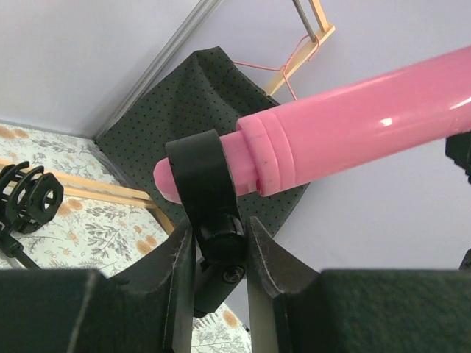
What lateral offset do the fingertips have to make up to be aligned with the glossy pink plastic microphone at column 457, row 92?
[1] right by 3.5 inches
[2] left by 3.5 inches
1
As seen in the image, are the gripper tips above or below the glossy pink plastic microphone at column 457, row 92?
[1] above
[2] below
2
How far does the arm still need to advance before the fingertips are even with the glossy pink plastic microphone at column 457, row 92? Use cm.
1.9 centimeters
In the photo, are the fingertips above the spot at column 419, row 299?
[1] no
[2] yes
2
